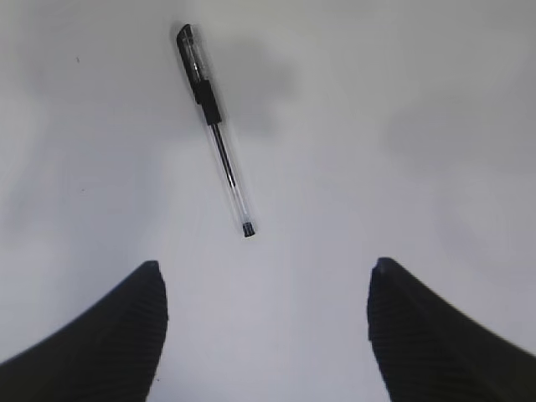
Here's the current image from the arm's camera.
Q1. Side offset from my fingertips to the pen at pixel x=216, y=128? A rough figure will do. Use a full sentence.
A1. Taken left-right from the claw, the pen at pixel x=216, y=128 is located 3 cm to the left.

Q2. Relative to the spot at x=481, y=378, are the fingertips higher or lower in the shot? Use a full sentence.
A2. The fingertips are higher in the shot.

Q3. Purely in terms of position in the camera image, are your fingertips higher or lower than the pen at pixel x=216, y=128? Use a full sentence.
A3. In the camera image, the fingertips appear lower than the pen at pixel x=216, y=128.

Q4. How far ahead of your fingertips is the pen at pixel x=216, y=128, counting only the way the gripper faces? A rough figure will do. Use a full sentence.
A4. Looking down the gripper's axis, the fingertips are behind the pen at pixel x=216, y=128 by 18 cm.

